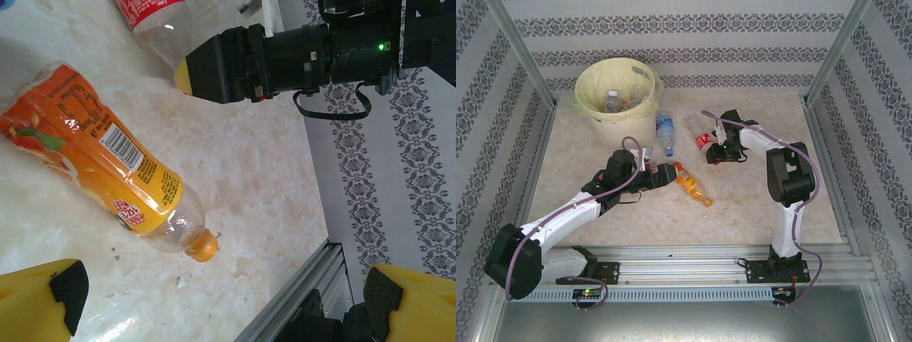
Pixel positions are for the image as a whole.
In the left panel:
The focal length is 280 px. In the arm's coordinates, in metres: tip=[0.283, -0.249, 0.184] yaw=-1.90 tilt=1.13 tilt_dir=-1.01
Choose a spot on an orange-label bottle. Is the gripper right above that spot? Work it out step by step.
Orange-label bottle: at (108, 164)
Going straight down, the gripper lands at: (29, 270)
Gap right in the picture ≈ 0.012 m
Gap up in the picture ≈ 0.067 m
Picture right, in the arm's axes = (cos(yaw), sin(yaw)) = (cos(-1.90), sin(-1.90)) = (-0.323, -0.946)
Picture up, in the arm's axes = (-sin(yaw), cos(yaw)) = (0.946, -0.323)
Move = gap right × picture right + gap up × picture up = 0.012 × (-0.323, -0.946) + 0.067 × (0.946, -0.323) = (0.060, -0.033) m
Goal = tip + move = (0.283, -0.249) + (0.060, -0.033) = (0.343, -0.282) m
Length of the move = √(0.060² + (-0.033)²) = 0.068 m
Lined up (within 0.02 m)? 0.068 ≥ 0.02, so no
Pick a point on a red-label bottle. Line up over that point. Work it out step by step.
Red-label bottle: at (153, 17)
Going straight down, the gripper lands at: (29, 270)
Gap right in the picture ≈ 0.037 m
Gap up in the picture ≈ 0.221 m
Picture right, in the arm's axes = (cos(yaw), sin(yaw)) = (cos(-1.90), sin(-1.90)) = (-0.323, -0.946)
Picture up, in the arm's axes = (-sin(yaw), cos(yaw)) = (0.946, -0.323)
Move = gap right × picture right + gap up × picture up = 0.037 × (-0.323, -0.946) + 0.221 × (0.946, -0.323) = (0.197, -0.106) m
Goal = tip + move = (0.283, -0.249) + (0.197, -0.106) = (0.480, -0.355) m
Length of the move = √(0.197² + (-0.106)²) = 0.224 m
Lined up before the move (within 0.02 m)? 0.224 ≥ 0.02, so no
